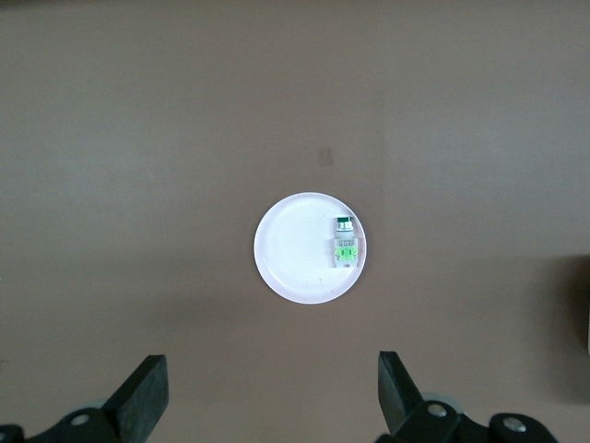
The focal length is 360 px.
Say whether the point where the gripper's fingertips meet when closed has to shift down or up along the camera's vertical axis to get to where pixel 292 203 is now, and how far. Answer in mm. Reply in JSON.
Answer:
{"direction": "up", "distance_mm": 99}

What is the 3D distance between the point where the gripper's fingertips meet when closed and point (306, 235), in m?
0.439

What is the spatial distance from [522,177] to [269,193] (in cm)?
41.4

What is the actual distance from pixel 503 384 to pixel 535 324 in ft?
0.381

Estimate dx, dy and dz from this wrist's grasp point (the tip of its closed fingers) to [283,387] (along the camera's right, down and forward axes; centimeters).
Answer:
(-1.5, 22.2, 46.1)

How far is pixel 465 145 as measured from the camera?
577 millimetres

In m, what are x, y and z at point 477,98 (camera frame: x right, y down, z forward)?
(0.288, -0.204, 0.570)

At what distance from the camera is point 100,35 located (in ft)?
1.930

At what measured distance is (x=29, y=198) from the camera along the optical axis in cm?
61.7

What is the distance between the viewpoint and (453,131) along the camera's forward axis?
1.890ft

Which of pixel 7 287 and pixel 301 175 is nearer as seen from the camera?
pixel 301 175

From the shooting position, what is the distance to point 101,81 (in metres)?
0.595

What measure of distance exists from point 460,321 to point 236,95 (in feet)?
1.748

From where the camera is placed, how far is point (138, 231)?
0.614 meters

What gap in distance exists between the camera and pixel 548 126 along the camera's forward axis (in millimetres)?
569

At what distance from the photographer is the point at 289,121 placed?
58.7cm

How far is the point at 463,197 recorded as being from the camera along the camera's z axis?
1.917 ft

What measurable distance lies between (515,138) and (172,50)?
0.578 m

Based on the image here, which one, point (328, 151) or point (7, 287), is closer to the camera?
point (328, 151)

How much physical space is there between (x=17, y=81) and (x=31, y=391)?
549 mm

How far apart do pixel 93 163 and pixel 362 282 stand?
50.2 centimetres

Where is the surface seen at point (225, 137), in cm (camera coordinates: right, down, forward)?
(-12.1, -14.5, 59.4)

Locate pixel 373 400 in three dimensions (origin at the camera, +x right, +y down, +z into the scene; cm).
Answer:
(13.2, 30.4, 62.0)

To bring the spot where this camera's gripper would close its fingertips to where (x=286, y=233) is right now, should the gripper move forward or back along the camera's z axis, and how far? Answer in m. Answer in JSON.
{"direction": "forward", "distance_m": 0.437}
